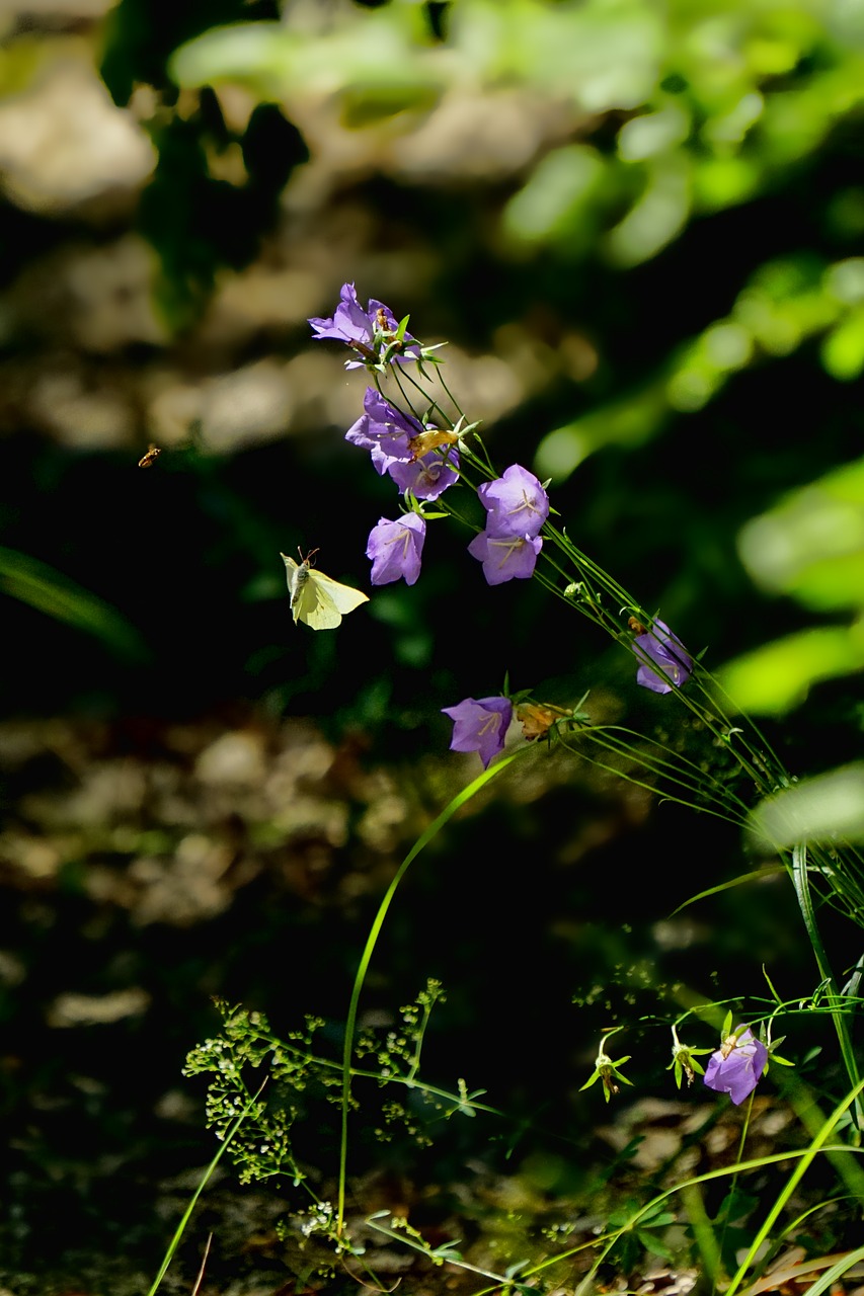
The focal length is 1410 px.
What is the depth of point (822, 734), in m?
0.856
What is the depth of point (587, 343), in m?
0.858
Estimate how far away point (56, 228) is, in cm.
87.3
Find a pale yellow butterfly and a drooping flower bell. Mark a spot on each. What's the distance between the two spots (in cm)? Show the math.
Pale yellow butterfly: at (318, 595), depth ≈ 69.4 cm
Drooping flower bell: at (366, 332), depth ≈ 62.8 cm
Difference across the image ≈ 11.7 cm
Depth difference = 69.4 − 62.8 = 6.6 cm
Distance = √(difference across the image² + depth difference²) = √(11.7² + 6.6²) = 13.4 cm
